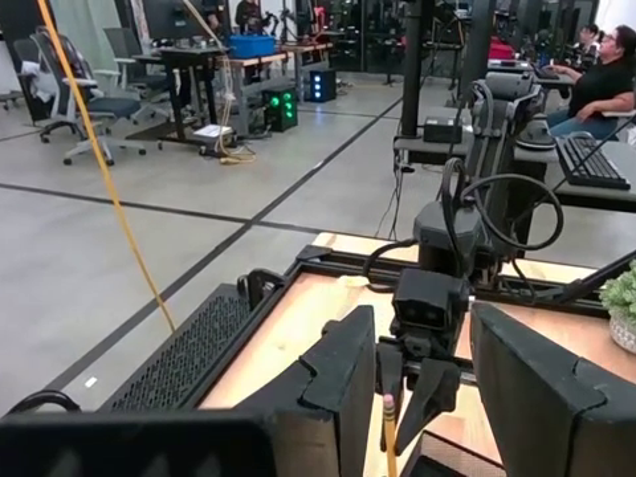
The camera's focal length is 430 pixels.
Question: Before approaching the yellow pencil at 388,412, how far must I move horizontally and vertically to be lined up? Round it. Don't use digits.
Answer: left: zero inches; down: seven inches

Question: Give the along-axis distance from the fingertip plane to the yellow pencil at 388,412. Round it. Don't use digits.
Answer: seven inches

